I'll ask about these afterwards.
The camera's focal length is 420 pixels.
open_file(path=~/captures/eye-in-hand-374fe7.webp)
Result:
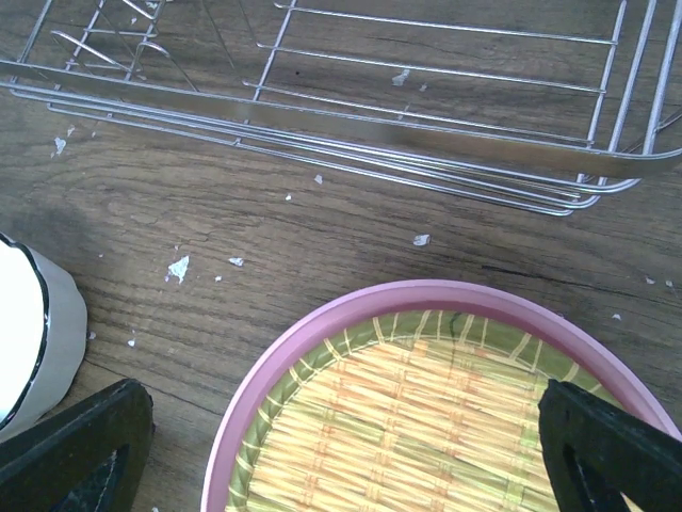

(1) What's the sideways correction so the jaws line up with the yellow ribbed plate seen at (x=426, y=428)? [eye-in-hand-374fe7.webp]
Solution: Measured left/right from the fingertips, the yellow ribbed plate seen at (x=426, y=428) sits 1.4 in to the right.
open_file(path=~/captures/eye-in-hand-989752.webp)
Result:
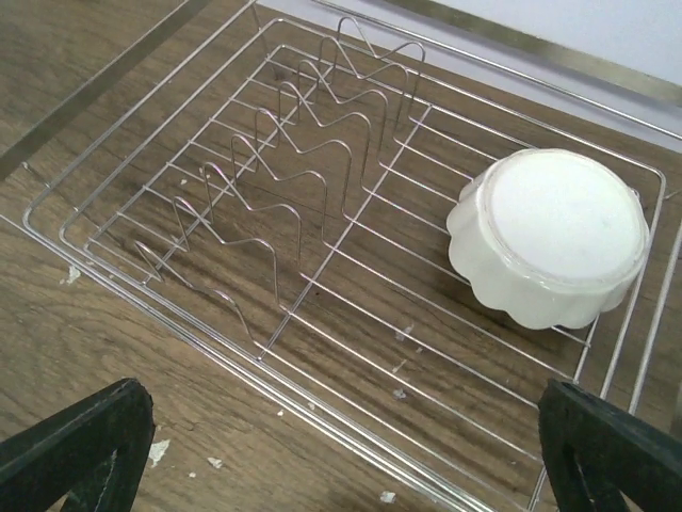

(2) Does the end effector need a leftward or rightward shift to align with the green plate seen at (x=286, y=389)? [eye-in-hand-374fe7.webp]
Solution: With respect to the fingers, the green plate seen at (x=286, y=389) is located on the left.
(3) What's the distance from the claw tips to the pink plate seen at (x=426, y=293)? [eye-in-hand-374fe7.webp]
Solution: The pink plate seen at (x=426, y=293) sits 4.1 in from the gripper's fingertips.
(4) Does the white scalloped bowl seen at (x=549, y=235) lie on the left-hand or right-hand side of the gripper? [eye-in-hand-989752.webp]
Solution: To center on the white scalloped bowl seen at (x=549, y=235), the arm must translate right.
